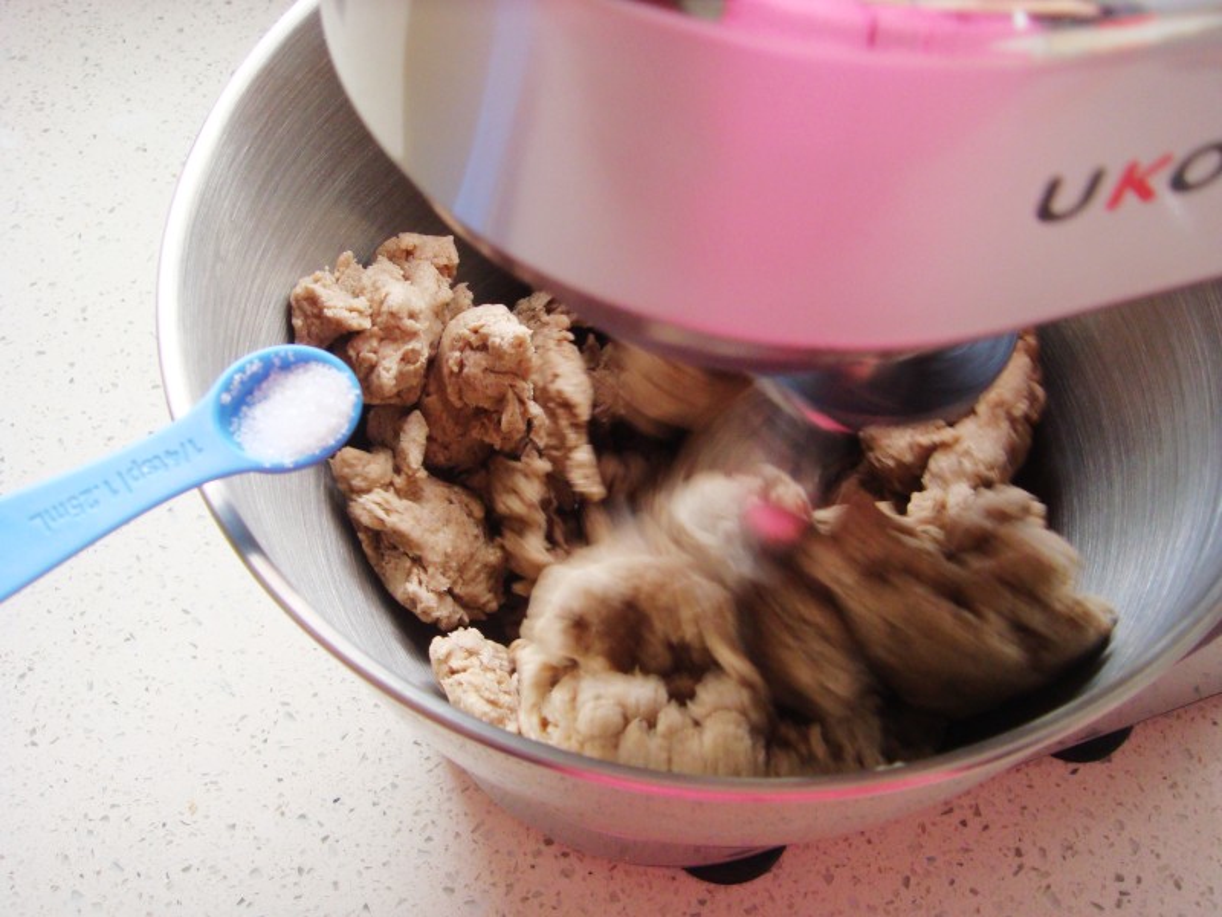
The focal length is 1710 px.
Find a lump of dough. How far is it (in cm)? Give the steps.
Location: (956, 598)
Endpoints: (795, 555), (1106, 635)
Size in pixels = √((1106 - 795)² + (635 - 555)²) = 321 px
True size ≈ 7.1 cm
Depth = focal length · true size / size in pixels = 1710 · 7.1 / 321 = 37.8 cm
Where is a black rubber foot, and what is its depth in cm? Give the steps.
Location: (738, 868)
Endpoints: (689, 874), (784, 852)
Size in pixels = √((784 - 689)² + (874 - 852)²) = 98 px
True size ≈ 2.6 cm
Depth = focal length · true size / size in pixels = 1710 · 2.6 / 98 = 45.4 cm
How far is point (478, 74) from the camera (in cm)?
27.1
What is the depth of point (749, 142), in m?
0.260
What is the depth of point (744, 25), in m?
0.255
